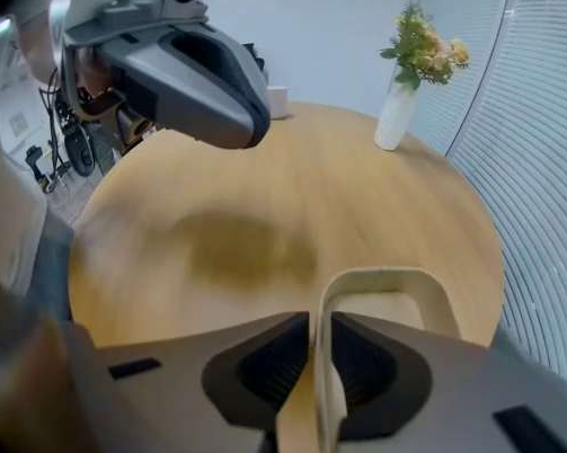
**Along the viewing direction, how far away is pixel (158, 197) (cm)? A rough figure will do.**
24 cm

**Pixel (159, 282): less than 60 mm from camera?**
No

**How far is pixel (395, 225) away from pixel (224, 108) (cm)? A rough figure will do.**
23 cm

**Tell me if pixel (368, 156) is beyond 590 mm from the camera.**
No

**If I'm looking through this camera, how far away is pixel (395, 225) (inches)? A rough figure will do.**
8 in

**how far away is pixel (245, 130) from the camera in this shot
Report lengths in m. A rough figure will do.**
0.09 m

